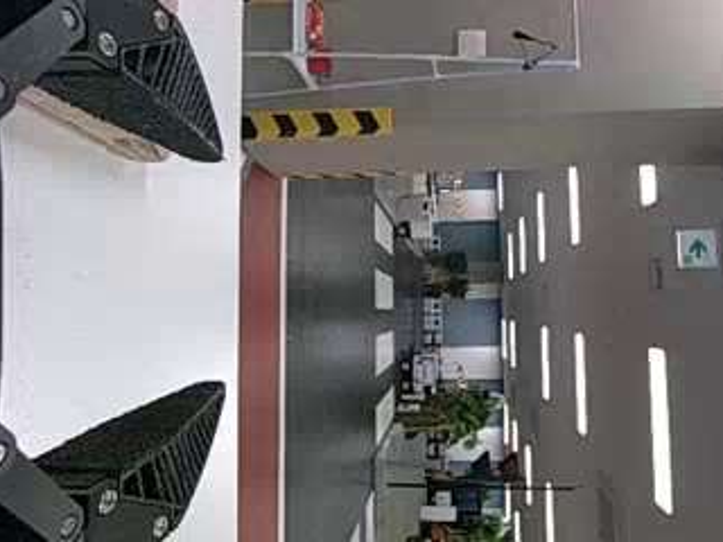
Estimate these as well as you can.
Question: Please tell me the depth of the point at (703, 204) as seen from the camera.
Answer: approx. 9.7 ft

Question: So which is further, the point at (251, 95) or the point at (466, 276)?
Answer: the point at (466, 276)

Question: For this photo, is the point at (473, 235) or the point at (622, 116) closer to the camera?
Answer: the point at (622, 116)

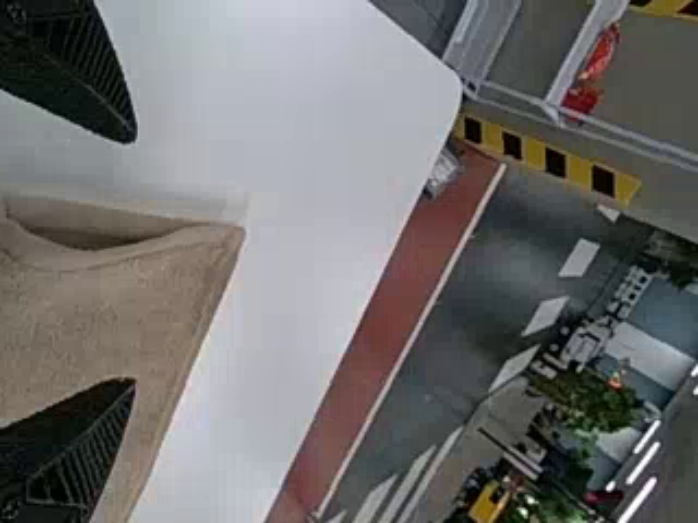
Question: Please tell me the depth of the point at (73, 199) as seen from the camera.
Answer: approx. 0.8 ft

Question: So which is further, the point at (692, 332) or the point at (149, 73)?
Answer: the point at (692, 332)

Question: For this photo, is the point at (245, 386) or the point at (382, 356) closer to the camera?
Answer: the point at (245, 386)

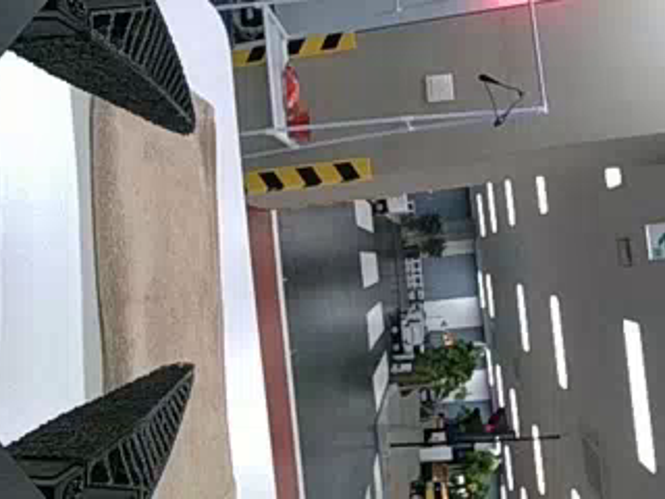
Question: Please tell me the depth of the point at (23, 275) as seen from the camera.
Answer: approx. 0.9 ft

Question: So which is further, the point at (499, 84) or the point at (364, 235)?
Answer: the point at (364, 235)

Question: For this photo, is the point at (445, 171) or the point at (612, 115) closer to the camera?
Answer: the point at (612, 115)

